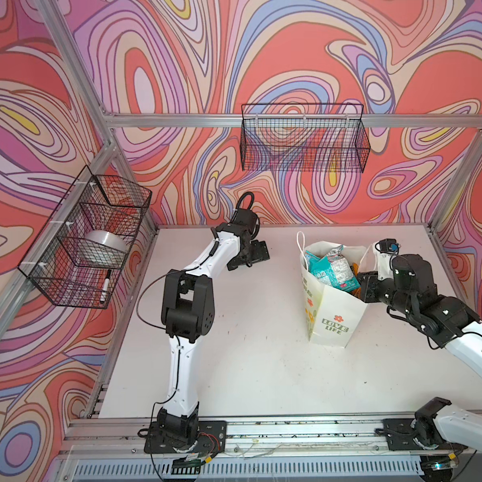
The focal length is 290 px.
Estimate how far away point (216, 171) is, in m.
1.088
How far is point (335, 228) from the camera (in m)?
1.245
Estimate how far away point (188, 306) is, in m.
0.593
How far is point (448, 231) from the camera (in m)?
1.195
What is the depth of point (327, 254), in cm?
80.3
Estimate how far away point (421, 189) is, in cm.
115.8
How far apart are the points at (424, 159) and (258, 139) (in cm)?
59.7
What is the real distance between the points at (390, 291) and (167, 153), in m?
0.862
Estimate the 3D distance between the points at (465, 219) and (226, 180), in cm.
89.7
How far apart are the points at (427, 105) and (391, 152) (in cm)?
17.5
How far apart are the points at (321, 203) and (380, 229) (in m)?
0.283
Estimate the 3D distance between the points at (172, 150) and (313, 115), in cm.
49.2
